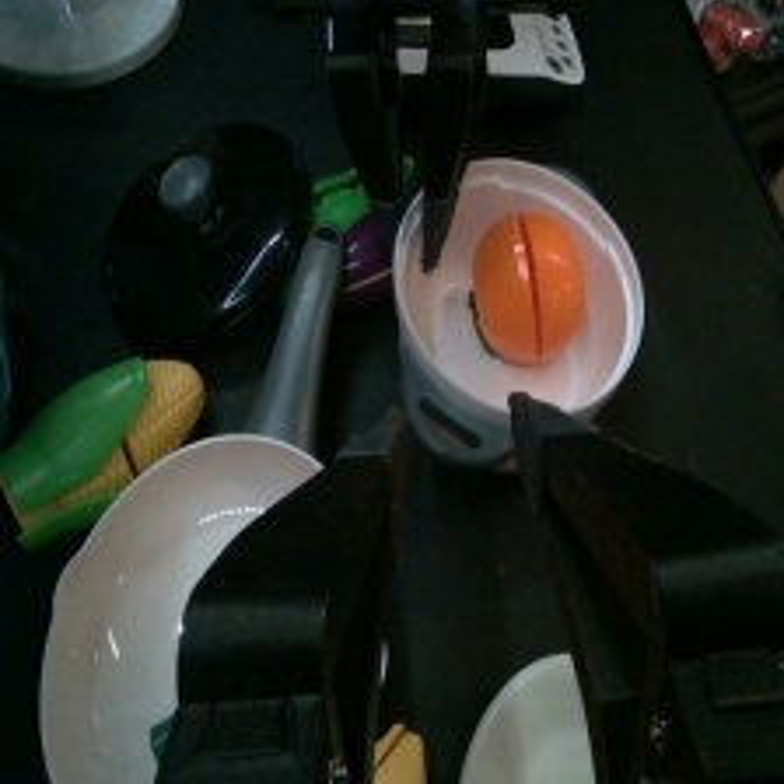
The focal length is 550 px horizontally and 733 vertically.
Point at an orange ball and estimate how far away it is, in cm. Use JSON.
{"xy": [526, 281], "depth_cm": 27.5}
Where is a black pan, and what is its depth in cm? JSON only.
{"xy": [194, 222], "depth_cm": 28.5}
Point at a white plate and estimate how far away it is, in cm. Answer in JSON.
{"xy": [159, 624], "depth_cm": 22.4}
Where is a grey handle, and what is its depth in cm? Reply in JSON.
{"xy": [299, 327], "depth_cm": 26.2}
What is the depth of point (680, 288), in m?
0.359
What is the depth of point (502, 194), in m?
0.297
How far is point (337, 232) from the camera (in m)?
0.287
